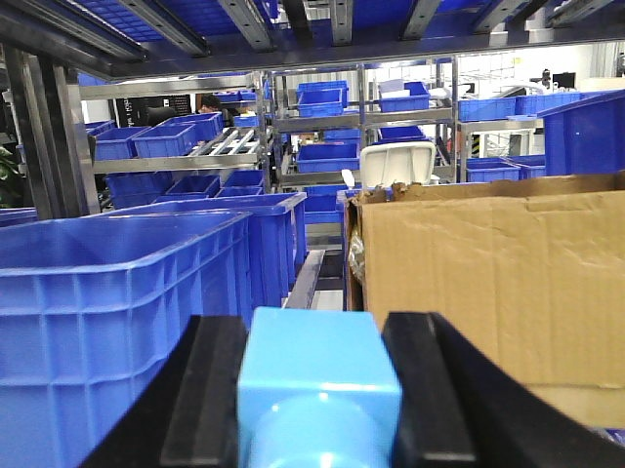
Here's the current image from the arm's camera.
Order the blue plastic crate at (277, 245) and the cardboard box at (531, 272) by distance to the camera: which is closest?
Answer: cardboard box
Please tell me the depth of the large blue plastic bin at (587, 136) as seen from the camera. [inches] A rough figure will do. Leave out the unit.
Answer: 35
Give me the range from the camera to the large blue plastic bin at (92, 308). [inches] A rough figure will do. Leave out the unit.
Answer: 13
